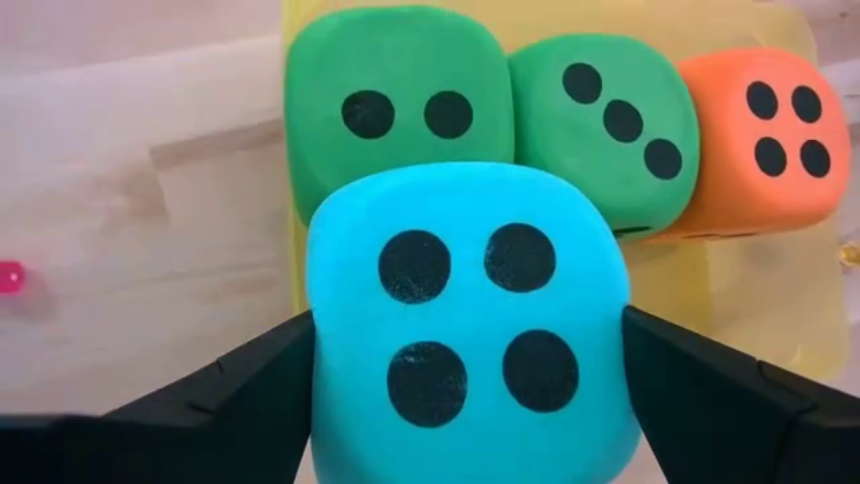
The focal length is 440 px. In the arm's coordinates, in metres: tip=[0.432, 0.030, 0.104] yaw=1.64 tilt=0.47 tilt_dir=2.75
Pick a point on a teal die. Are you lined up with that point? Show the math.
Teal die: at (468, 312)
Where the gripper would land: (474, 321)
Offset right in the picture ≈ -0.007 m
Offset up in the picture ≈ 0.004 m
Picture right, in the arm's axes = (cos(yaw), sin(yaw)) = (cos(1.64), sin(1.64)) = (-0.069, 0.998)
Picture up, in the arm's axes = (-sin(yaw), cos(yaw)) = (-0.998, -0.069)
Move = offset right × picture right + offset up × picture up = -0.007 × (-0.069, 0.998) + 0.004 × (-0.998, -0.069) = (-0.004, -0.007) m
Target = tip + move = (0.432, 0.030) + (-0.004, -0.007) = (0.428, 0.023) m
Distance to move = √((-0.004)² + (-0.007)²) = 0.008 m
Lined up (within 0.02 m)? 0.008 < 0.02, so yes
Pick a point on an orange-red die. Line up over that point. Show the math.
Orange-red die: at (759, 135)
Where the gripper would land: (474, 321)
Offset right in the picture ≈ 0.131 m
Offset up in the picture ≈ 0.067 m
Picture right, in the arm's axes = (cos(yaw), sin(yaw)) = (cos(1.64), sin(1.64)) = (-0.069, 0.998)
Picture up, in the arm's axes = (-sin(yaw), cos(yaw)) = (-0.998, -0.069)
Move = offset right × picture right + offset up × picture up = 0.131 × (-0.069, 0.998) + 0.067 × (-0.998, -0.069) = (-0.076, 0.126) m
Target = tip + move = (0.432, 0.030) + (-0.076, 0.126) = (0.356, 0.156) m
Distance to move = √((-0.076)² + 0.126²) = 0.147 m
Lined up before moving (within 0.02 m)? 0.147 ≥ 0.02, so no
